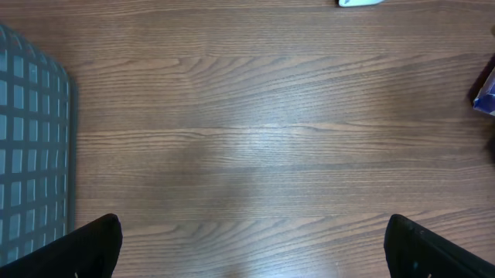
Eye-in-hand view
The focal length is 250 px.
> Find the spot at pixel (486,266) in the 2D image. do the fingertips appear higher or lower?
higher
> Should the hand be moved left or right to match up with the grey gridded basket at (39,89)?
left
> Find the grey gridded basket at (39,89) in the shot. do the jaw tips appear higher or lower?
lower
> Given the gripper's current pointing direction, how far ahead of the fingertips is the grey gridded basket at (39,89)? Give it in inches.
roughly 9.9 inches
